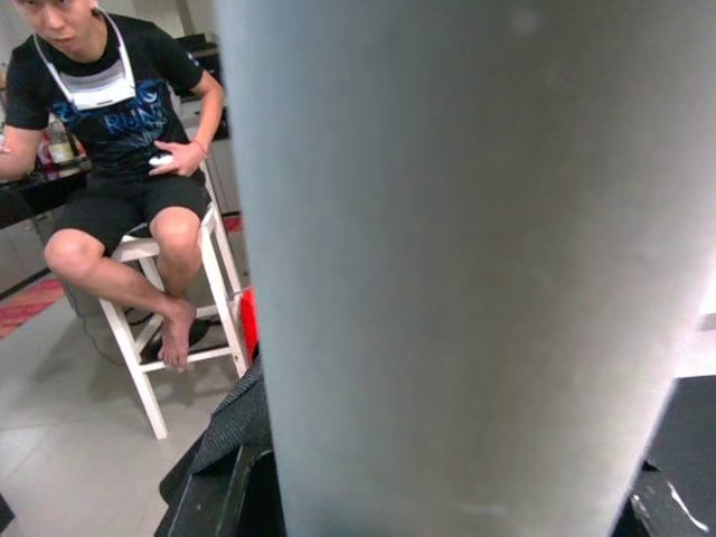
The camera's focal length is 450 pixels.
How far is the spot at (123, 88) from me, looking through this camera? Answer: Approximately 1278 millimetres.
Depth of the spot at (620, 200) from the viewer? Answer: Approximately 45 millimetres.
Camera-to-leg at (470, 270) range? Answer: Approximately 48 millimetres.
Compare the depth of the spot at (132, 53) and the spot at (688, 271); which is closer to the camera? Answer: The spot at (688, 271).
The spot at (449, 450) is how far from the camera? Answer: Approximately 58 millimetres.
